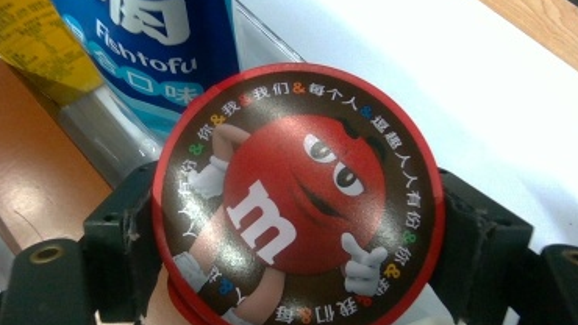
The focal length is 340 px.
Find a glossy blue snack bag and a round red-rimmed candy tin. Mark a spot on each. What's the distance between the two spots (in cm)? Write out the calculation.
Glossy blue snack bag: at (150, 25), depth ≈ 8.8 cm
Round red-rimmed candy tin: at (297, 186), depth ≈ 7.9 cm
Difference across the image ≈ 5.5 cm
Depth difference = 8.8 − 7.9 = 0.9 cm
Total distance = √(difference across the image² + depth difference²) = √(5.5² + 0.9²) = 5.6 cm
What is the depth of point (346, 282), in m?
0.075
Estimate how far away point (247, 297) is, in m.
0.074
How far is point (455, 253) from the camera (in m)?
0.073
